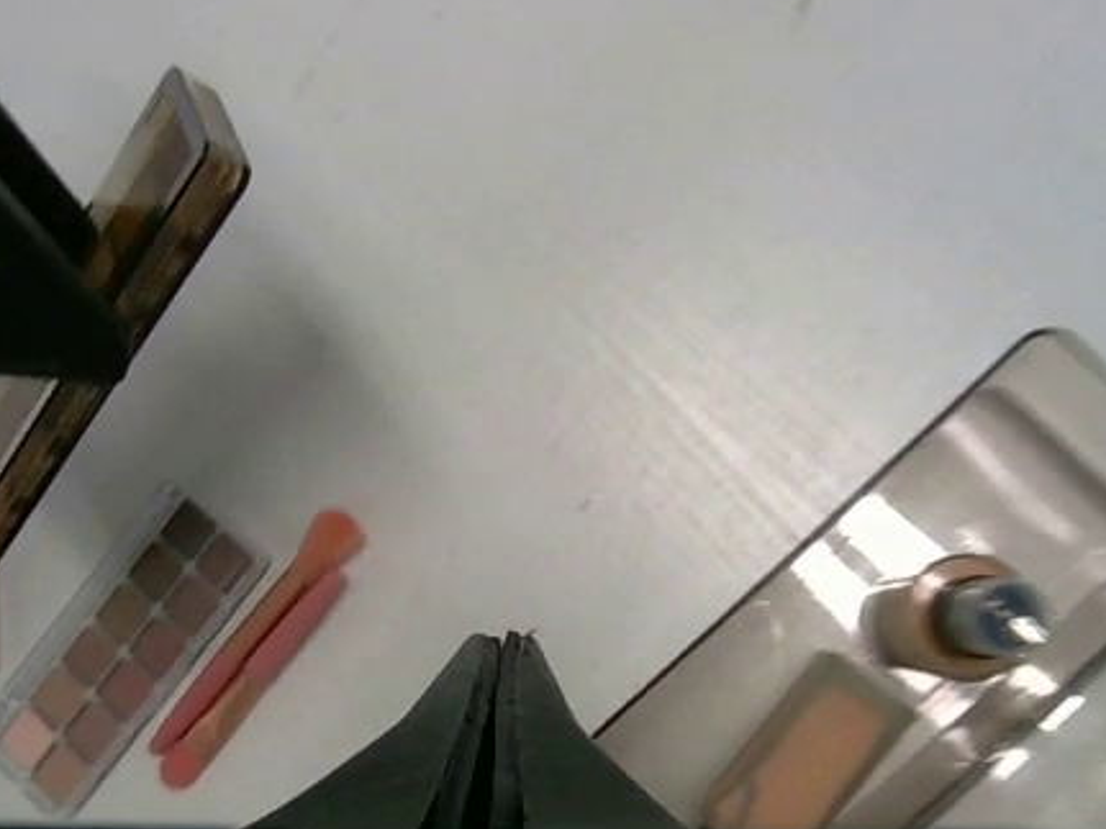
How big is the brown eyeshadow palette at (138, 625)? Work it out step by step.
Physical size ~ 12.9 cm
Opposite edges: (16, 779), (219, 524)
Size in pixels = sqrt((219 - 16)**2 + (779 - 524)**2) = 326 px
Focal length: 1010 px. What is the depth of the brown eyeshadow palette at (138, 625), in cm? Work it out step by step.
Depth = focal length * physical size / size in pixels = 1010 * 12.9 / 326 = 40.0 cm
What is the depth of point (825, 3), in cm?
36.7
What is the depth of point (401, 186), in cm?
39.0
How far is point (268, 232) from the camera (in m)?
0.399
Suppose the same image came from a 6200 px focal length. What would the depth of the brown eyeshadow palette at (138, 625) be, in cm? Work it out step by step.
Depth = focal length * physical size / size in pixels = 6200 * 12.9 / 326 = 245.3 cm
